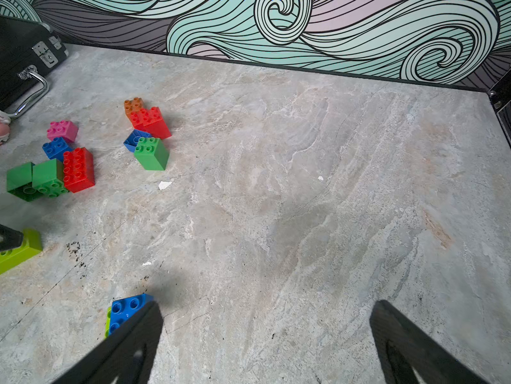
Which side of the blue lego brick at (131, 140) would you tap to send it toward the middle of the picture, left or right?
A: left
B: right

A

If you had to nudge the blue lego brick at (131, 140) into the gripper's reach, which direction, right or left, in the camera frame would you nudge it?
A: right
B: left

A

